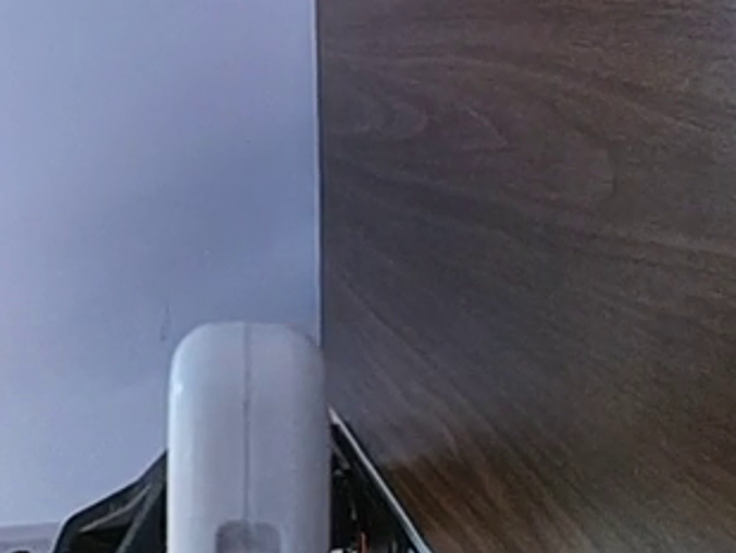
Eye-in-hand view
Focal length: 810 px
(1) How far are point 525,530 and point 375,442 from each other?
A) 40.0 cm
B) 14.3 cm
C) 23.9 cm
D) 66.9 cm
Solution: C
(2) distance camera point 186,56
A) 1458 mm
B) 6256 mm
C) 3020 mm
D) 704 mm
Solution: D
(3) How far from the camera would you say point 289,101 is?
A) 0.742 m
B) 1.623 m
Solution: A
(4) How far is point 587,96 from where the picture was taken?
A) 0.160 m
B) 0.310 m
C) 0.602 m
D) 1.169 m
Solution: B
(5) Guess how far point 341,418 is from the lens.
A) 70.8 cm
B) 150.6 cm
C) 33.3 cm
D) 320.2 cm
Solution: A
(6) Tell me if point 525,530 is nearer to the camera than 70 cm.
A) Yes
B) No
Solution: A
